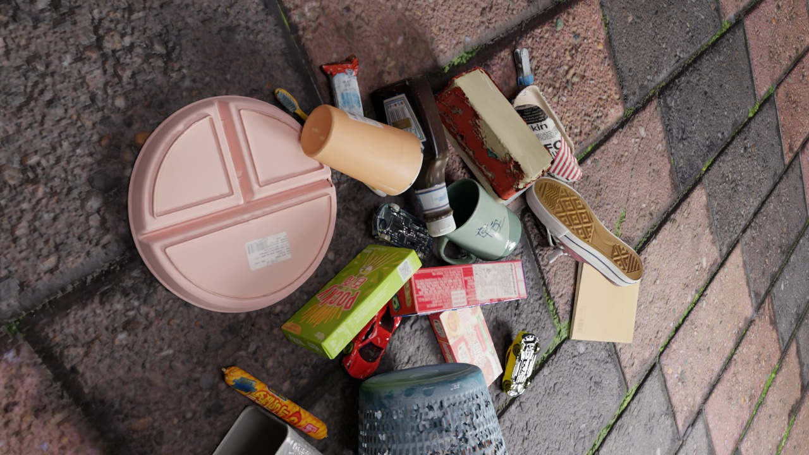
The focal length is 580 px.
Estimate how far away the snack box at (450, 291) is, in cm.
76.3
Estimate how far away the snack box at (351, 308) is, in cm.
66.4
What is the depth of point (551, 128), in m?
0.863
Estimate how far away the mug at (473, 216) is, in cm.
79.7
